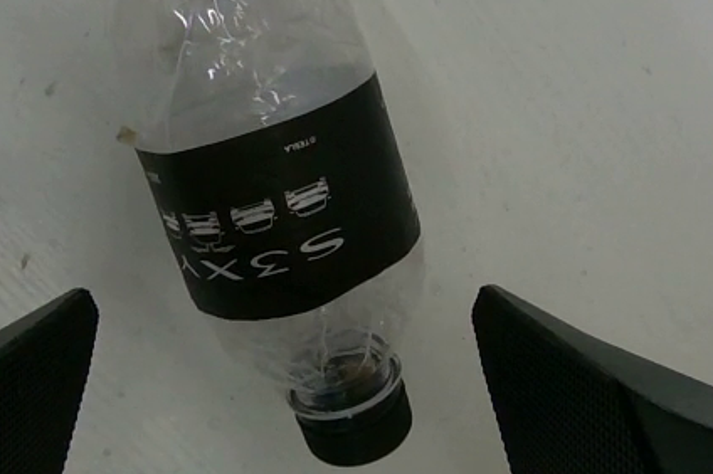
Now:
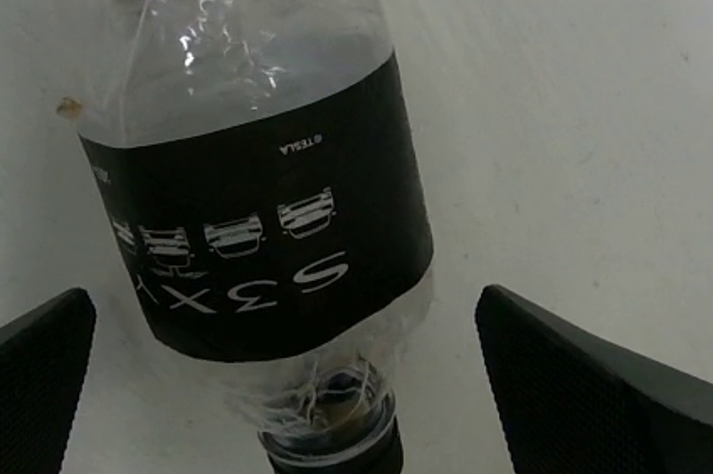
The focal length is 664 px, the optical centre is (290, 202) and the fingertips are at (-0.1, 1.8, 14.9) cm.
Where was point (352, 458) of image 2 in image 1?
[364, 410]
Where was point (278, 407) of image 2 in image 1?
[297, 361]
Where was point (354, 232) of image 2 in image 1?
[347, 212]
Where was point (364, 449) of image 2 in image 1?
[374, 403]
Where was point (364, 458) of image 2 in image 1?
[375, 411]
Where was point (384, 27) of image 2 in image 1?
[366, 55]
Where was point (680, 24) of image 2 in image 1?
[638, 42]
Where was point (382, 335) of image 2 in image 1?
[381, 304]
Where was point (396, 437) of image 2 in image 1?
[403, 396]
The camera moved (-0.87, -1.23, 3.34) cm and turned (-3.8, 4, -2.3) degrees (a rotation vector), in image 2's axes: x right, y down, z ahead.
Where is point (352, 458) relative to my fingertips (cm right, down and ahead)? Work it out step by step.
In image 1: (364, 410)
Lens distortion: small
Without the rotation = (364, 410) rotated by (3.8, -4, 2.3) degrees = (309, 363)
Disparity in y = 363 − 458 = -95 px
Pixels from centre = 363 − 202 = 161 px
Depth = (focal length × move down − pixels from centre × move ahead) / disparity = (664 × (-1.23) − 161 × 3.34) / (-95) = (-816.72 − 537.74) / (-95) = -1354.46 / (-95) = 14.3 cm
Right of the camera = (x − centre x) × depth / focal length = (352 − 290) × 14.3 / 664 = 1.3 cm
Down from the camera = (y − centre y) × depth / focal length = (458 − 202) × 14.3 / 664 = 5.5 cm
Offset = (right, down, depth) − fingertips = (1.3, 5.5, 14.3) − (-0.1, 1.8, 14.9) = (1.4, 3.7, -0.6) cm
Is that point where the fingertips would close? no
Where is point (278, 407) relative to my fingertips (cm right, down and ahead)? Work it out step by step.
In image 1: (297, 361)
Lens distortion: small
Without the rotation = (297, 361) rotated by (3.8, -4, 2.3) degrees = (245, 315)
Disparity in y = 315 − 407 = -92 px
Pixels from centre = 315 − 202 = 113 px
Depth = (focal length × move down − pixels from centre × move ahead) / disparity = (664 × (-1.23) − 113 × 3.34) / (-92) = (-816.72 − 377.42) / (-92) = -1194.14 / (-92) = 13.0 cm
Right of the camera = (x − centre x) × depth / focal length = (278 − 290) × 13.0 / 664 = -0.2 cm
Down from the camera = (y − centre y) × depth / focal length = (407 − 202) × 13.0 / 664 = 4.0 cm
Offset = (right, down, depth) − fingertips = (-0.2, 4.0, 13.0) − (-0.1, 1.8, 14.9) = (-0.1, 2.2, -1.9) cm
Is that point where the fingertips would close? maybe
